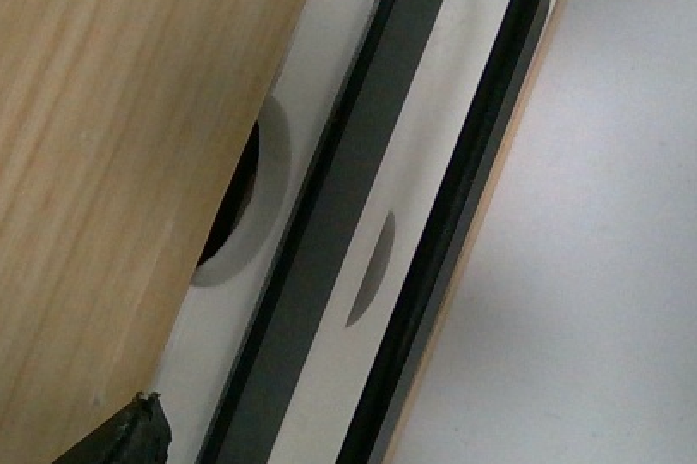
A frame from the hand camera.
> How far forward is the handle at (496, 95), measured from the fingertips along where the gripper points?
Around 7.7 centimetres to go.
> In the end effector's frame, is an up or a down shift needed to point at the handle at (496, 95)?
You'd move up.
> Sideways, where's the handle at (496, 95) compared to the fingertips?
About 2.1 centimetres to the right, I think.
